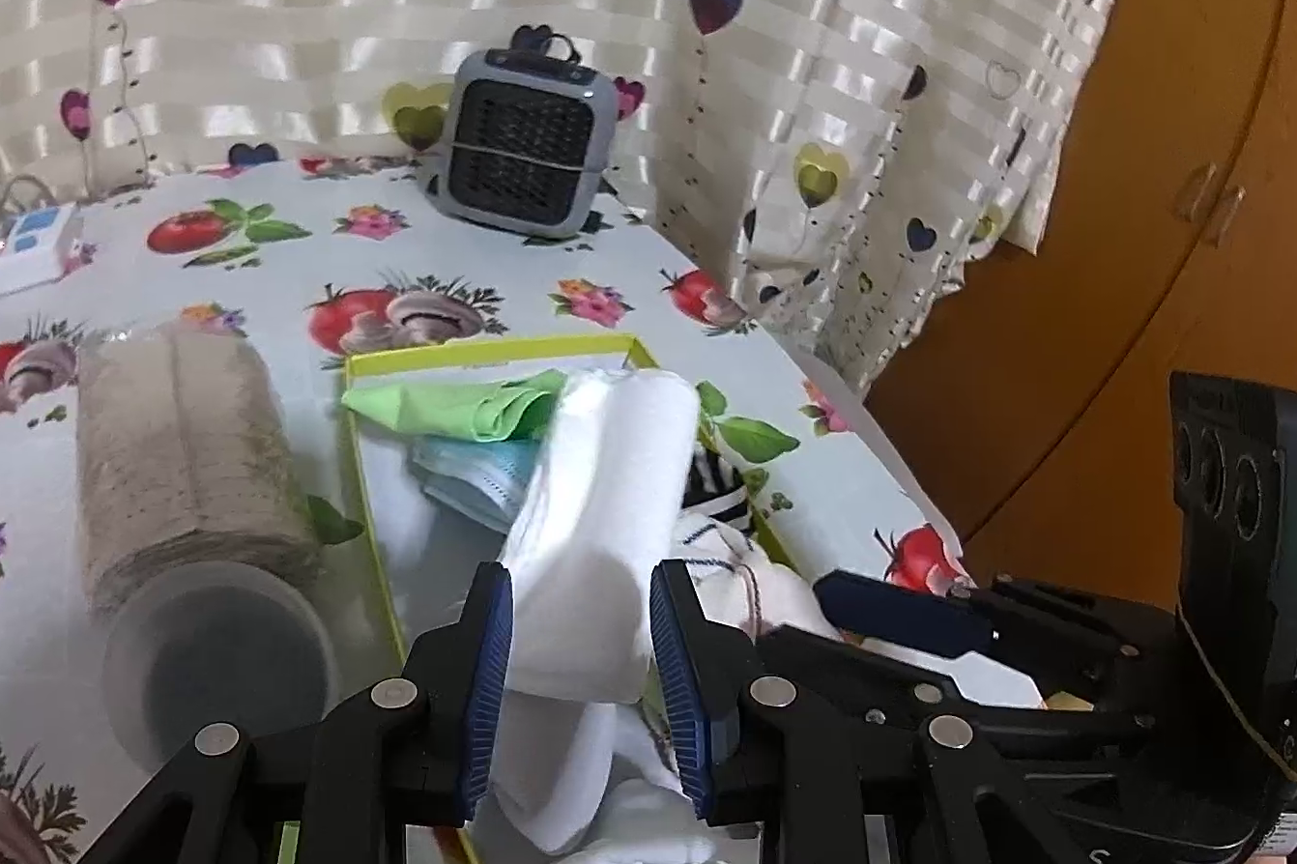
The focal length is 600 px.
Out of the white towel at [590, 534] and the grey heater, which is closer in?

The white towel is in front.

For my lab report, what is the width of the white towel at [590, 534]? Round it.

Maybe 4 centimeters.

